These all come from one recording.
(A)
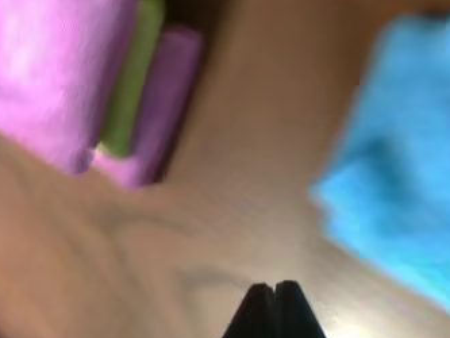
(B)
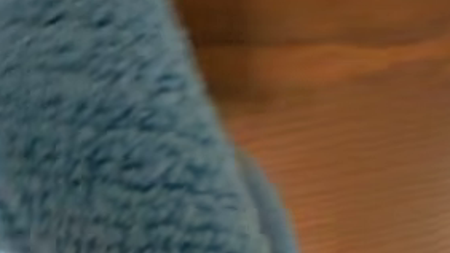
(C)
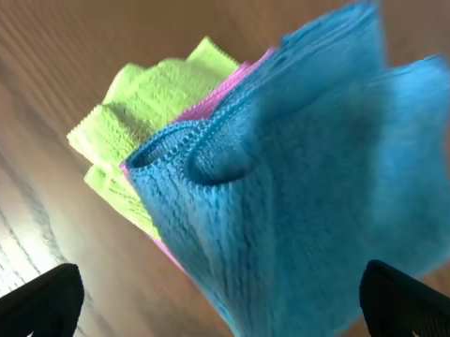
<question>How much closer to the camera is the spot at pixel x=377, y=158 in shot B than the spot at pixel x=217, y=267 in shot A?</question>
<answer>7.7 centimeters</answer>
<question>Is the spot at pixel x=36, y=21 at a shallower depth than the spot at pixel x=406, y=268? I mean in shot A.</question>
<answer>no</answer>
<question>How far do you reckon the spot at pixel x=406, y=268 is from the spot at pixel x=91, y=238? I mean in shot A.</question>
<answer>roughly 26.1 centimeters</answer>
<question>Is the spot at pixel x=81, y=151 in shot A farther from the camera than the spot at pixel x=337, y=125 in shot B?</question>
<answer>yes</answer>
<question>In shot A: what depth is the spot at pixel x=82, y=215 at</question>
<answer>roughly 38.6 centimeters</answer>
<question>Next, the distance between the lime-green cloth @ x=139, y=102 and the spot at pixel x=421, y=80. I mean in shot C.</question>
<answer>roughly 15.6 centimeters</answer>
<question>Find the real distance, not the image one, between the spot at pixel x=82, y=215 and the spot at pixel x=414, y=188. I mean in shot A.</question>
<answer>roughly 28.1 centimeters</answer>
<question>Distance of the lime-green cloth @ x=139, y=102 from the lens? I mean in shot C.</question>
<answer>roughly 19.9 centimeters</answer>
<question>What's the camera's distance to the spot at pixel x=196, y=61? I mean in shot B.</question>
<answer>roughly 20.2 centimeters</answer>
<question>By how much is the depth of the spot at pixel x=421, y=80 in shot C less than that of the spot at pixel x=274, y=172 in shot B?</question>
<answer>8.3 centimeters</answer>
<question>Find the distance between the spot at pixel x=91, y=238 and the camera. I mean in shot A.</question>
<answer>roughly 37.8 centimeters</answer>
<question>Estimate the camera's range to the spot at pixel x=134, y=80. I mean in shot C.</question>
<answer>roughly 20.8 centimeters</answer>
